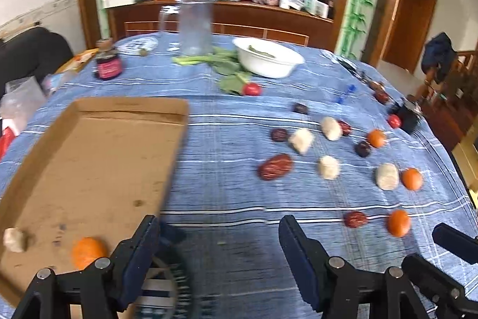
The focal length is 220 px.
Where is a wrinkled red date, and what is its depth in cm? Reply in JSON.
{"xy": [280, 164], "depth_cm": 24.2}
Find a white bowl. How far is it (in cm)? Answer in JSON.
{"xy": [278, 66], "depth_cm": 38.6}
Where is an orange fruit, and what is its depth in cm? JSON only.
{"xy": [87, 249], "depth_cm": 15.3}
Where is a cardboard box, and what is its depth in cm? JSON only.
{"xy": [99, 170], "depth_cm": 24.4}
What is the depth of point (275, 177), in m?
0.24
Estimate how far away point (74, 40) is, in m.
1.09
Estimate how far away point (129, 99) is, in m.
0.29
